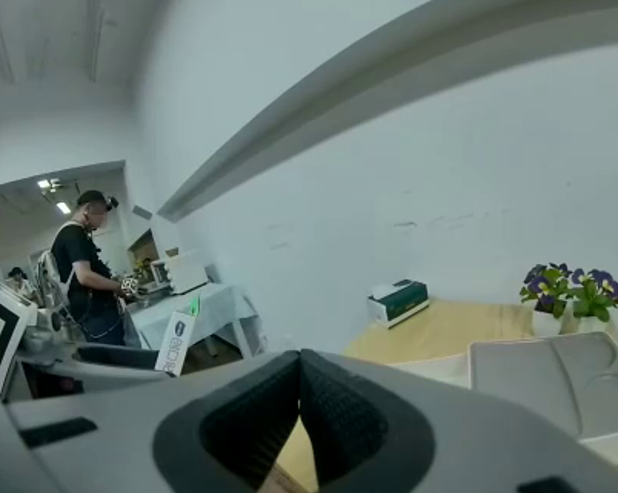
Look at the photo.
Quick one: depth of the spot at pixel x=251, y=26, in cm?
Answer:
~62.1cm.
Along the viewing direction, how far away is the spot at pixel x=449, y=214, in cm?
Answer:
~57.9cm.
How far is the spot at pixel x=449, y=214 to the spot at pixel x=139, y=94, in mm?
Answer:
~2692mm.
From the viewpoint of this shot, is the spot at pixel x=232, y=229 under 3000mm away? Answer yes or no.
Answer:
Yes.
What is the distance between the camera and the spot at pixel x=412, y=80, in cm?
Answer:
~52.6cm.
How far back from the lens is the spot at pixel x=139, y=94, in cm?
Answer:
~168.2cm.
